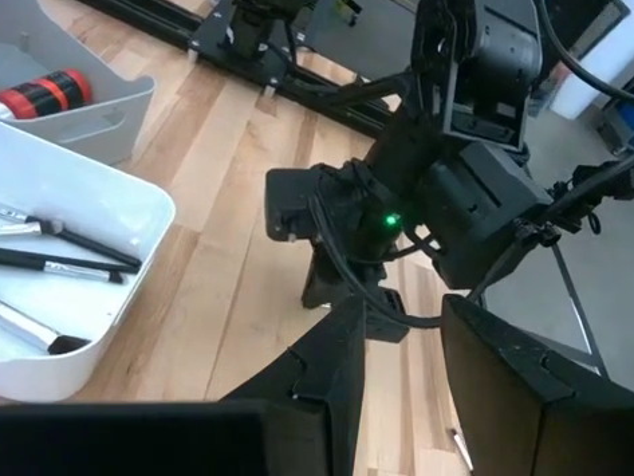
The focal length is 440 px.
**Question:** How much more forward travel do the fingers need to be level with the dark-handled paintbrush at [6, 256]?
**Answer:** 6.8 inches from the fingertips.

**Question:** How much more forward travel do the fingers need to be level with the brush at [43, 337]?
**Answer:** 5.4 inches from the fingertips.

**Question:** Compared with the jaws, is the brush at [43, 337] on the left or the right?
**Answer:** Going by the photo, left.

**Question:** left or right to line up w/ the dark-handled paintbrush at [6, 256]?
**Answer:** Left for the dark-handled paintbrush at [6, 256].

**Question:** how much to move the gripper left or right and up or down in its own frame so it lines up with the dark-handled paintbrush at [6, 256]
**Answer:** Go 10.2 inches to the left and 2.2 inches down.

